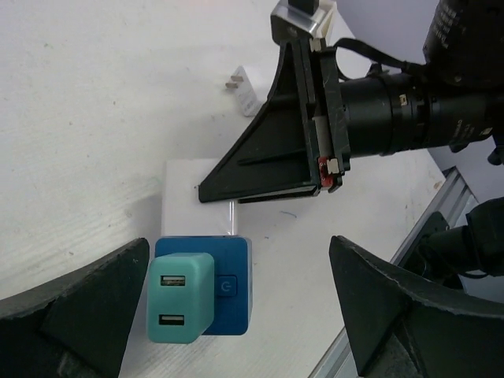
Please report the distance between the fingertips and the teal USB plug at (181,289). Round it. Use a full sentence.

The gap between the jaw tips and the teal USB plug at (181,289) is about 4 centimeters.

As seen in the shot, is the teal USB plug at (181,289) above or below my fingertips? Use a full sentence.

In the shot, the teal USB plug at (181,289) is below the fingertips.

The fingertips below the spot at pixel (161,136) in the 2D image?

Yes.

